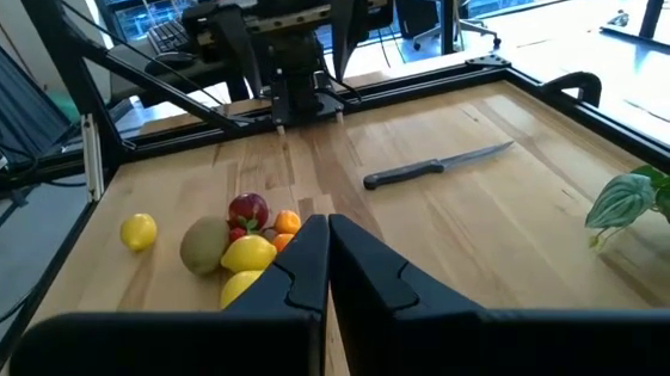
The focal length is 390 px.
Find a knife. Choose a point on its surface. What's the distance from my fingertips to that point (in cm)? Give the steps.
Where the fingertips would meet: at (332, 226), depth: about 10.9 cm
Knife: at (436, 166), depth: about 50.2 cm
Ahead = object depth - fingertip depth = 50.2 - 10.9 = 39.3 cm
Right of the fingertips: about 17.3 cm
Down from the fingertips: about -1.0 cm
Distance = sqrt(ahead^2 + right^2 + down^2) = sqrt(39.3^2 + 17.3^2 + (-1.0)^2) = 43.0 cm
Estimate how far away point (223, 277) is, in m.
0.420
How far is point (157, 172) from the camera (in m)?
0.657
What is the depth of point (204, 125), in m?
0.734
